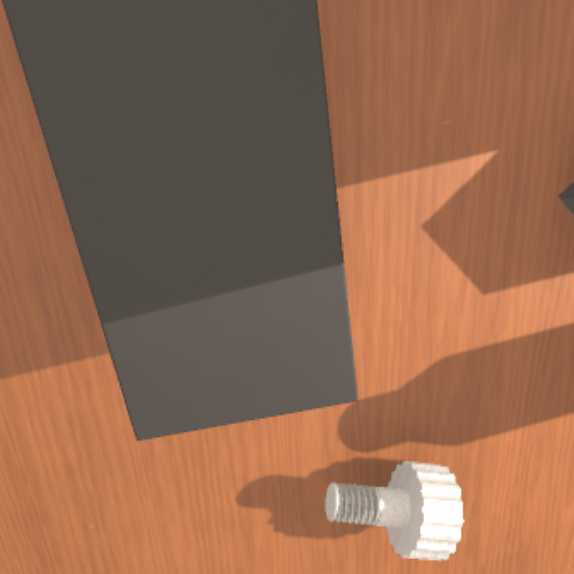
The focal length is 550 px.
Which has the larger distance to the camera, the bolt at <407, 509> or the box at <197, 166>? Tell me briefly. The bolt is further away.
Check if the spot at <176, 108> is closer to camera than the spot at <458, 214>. yes
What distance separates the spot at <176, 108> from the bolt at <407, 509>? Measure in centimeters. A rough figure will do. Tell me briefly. Just about 22 cm.
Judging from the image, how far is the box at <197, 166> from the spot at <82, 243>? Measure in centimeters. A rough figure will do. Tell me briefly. Roughly 4 cm in a straight line.
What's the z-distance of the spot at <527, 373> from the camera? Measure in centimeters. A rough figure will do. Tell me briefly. Depth: 29 cm.
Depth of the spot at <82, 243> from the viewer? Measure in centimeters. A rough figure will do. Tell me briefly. 15 cm or so.
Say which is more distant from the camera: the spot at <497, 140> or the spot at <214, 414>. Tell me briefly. That would be the spot at <497, 140>.
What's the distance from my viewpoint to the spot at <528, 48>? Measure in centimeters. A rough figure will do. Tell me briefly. About 24 cm from the camera.
